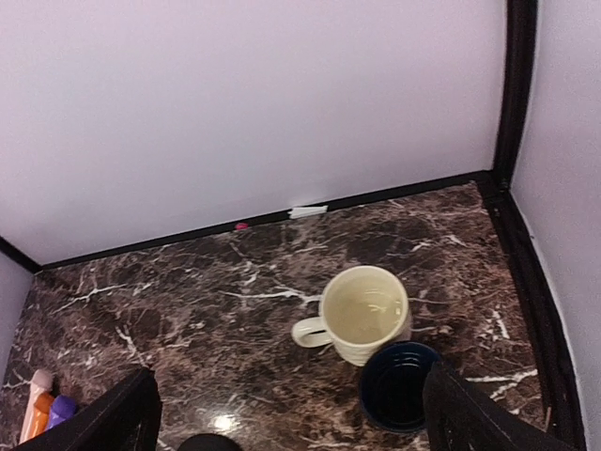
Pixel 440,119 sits 16 inches from the camera.
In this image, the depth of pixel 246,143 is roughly 18 inches.
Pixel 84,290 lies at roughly 24 inches from the camera.
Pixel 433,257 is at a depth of 16 inches.
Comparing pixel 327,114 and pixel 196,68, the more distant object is pixel 327,114.
